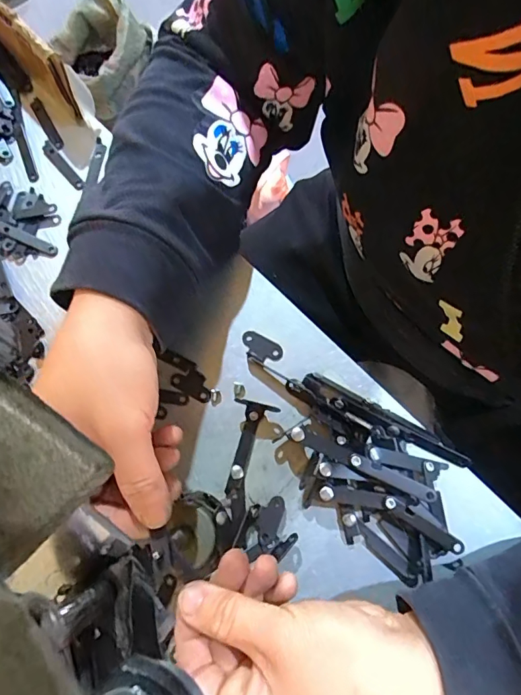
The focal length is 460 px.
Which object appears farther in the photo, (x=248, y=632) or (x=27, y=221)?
(x=27, y=221)

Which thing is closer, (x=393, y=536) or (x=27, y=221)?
(x=393, y=536)

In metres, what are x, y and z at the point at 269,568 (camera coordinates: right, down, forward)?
(0.005, 0.111, 0.229)

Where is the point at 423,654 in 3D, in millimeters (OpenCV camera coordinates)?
(68, 129, 192)

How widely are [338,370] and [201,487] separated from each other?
11.7 cm

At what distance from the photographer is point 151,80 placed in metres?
0.290

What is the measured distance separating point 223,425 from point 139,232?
133mm

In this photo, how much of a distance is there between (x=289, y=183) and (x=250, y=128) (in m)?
0.276

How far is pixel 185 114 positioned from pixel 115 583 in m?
0.251

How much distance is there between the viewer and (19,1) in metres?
1.560

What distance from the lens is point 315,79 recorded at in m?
0.285

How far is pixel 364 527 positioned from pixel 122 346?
0.178 meters

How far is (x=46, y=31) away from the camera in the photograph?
71.46 inches

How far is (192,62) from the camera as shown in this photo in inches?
11.21

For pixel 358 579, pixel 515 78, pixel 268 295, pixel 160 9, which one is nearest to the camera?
pixel 515 78

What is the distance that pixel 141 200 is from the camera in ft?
0.826

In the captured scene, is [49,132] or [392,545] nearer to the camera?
[392,545]

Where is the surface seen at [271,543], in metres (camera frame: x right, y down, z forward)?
(0.007, 0.118, 0.274)

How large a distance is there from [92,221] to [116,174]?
3.7 centimetres

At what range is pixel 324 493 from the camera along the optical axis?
270 millimetres

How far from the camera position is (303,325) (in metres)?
0.311

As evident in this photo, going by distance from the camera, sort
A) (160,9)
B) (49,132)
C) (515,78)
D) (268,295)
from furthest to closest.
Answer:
(160,9), (49,132), (268,295), (515,78)

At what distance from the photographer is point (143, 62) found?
1.150 metres
